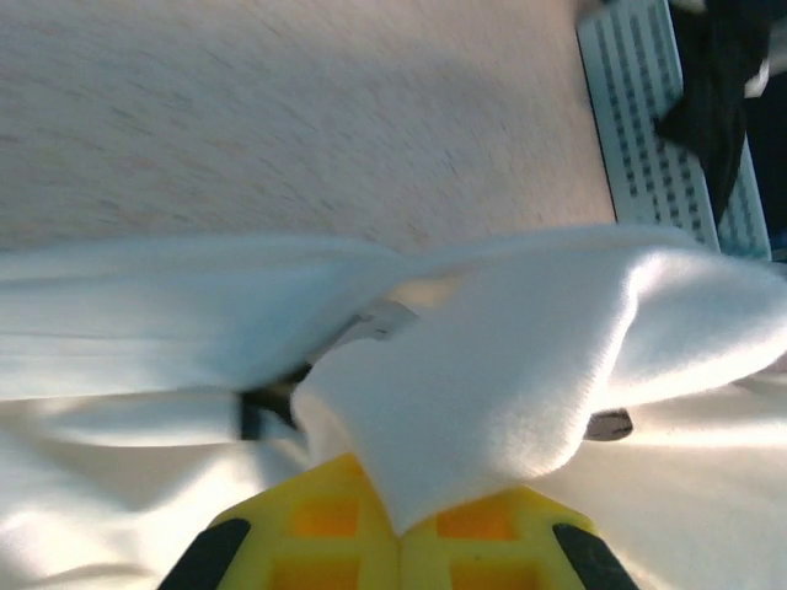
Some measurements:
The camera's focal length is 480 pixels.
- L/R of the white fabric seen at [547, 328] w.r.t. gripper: right
